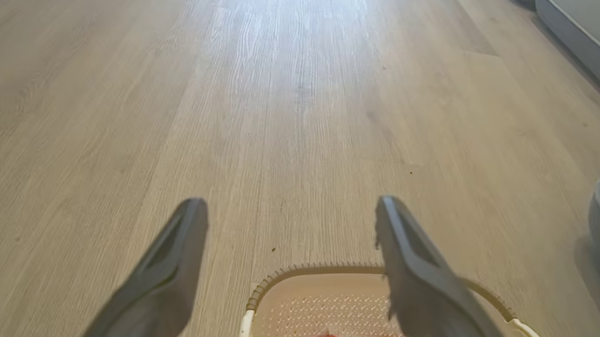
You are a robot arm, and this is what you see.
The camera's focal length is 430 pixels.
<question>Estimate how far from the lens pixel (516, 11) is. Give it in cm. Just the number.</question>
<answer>174.5</answer>
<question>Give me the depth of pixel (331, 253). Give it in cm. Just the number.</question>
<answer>67.8</answer>
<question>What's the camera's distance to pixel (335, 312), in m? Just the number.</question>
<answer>0.513</answer>
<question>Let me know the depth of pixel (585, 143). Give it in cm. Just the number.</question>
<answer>107.0</answer>
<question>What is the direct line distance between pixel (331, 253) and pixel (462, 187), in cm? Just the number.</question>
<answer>34.7</answer>
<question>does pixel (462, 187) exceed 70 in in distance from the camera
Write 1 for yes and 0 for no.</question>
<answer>0</answer>
